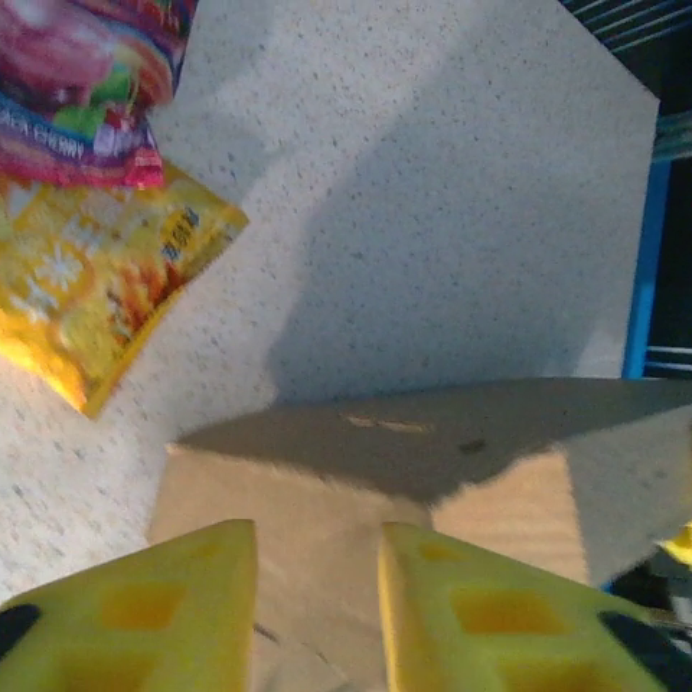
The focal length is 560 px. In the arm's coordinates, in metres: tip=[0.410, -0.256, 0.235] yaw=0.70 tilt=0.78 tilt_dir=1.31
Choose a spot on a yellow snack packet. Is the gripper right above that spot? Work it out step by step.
Yellow snack packet: at (68, 291)
Spot straight below the gripper: (28, 395)
Offset right in the image ≈ 0.011 m
Offset up in the image ≈ 0.048 m
Image right, in the arm's axes = (cos(yaw), sin(yaw)) = (cos(0.70), sin(0.70)) = (0.765, 0.644)
Image up, in the arm's axes = (-sin(yaw), cos(yaw)) = (-0.644, 0.765)
Move = offset right * image right + offset up * image up = 0.011 * (0.765, 0.644) + 0.048 * (-0.644, 0.765) = (-0.022, 0.044) m
Goal = tip + move = (0.410, -0.256) + (-0.022, 0.044) = (0.388, -0.212) m
Length of the move = sqrt((-0.022)^2 + 0.044^2) = 0.049 m
Lined up (within 0.02 m)? 0.049 >= 0.02, so no
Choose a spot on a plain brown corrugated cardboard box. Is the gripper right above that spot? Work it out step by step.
Plain brown corrugated cardboard box: at (558, 475)
Spot straight below the gripper: (28, 395)
Offset right in the image ≈ 0.114 m
Offset up in the image ≈ -0.012 m
Image right, in the arm's axes = (cos(yaw), sin(yaw)) = (cos(0.70), sin(0.70)) = (0.765, 0.644)
Image up, in the arm's axes = (-sin(yaw), cos(yaw)) = (-0.644, 0.765)
Move = offset right * image right + offset up * image up = 0.114 * (0.765, 0.644) + (-0.012) * (-0.644, 0.765) = (0.095, 0.064) m
Goal = tip + move = (0.410, -0.256) + (0.095, 0.064) = (0.505, -0.192) m
Length of the move = sqrt(0.095^2 + 0.064^2) = 0.115 m
Lined up (within 0.02 m)? 0.115 >= 0.02, so no
